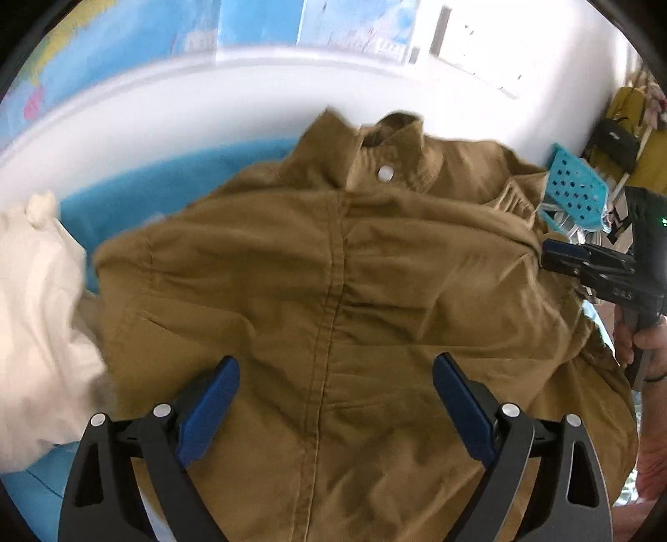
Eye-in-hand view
Operator: Is the blue table cover at (125, 200) further back in the scene than the spot at pixel (298, 93)?
(A) Yes
(B) No
Robot: B
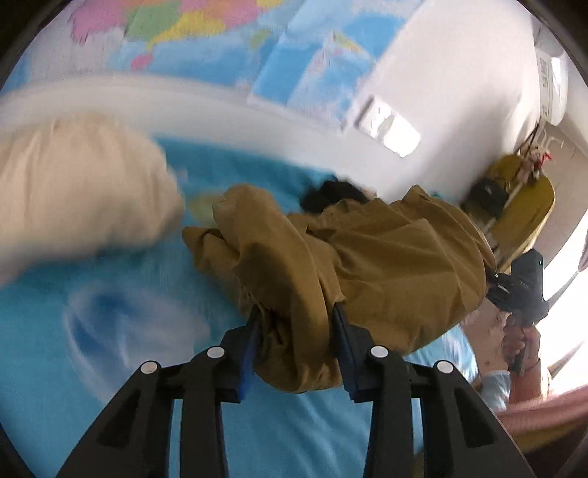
Operator: Is the spot at pixel (370, 342) further back in the scene than the smooth bright blue sheet at (110, 349)?
(A) Yes
(B) No
Robot: B
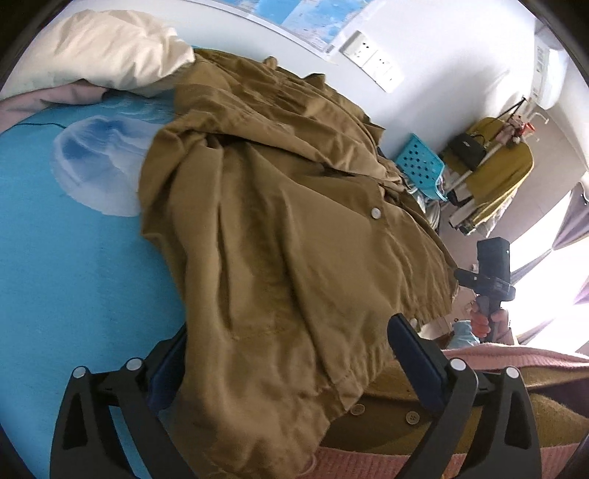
Operator: Is the white snap button at (376, 213) further back in the scene than the brown jacket at (280, 228)?
(A) Yes
(B) No
Robot: A
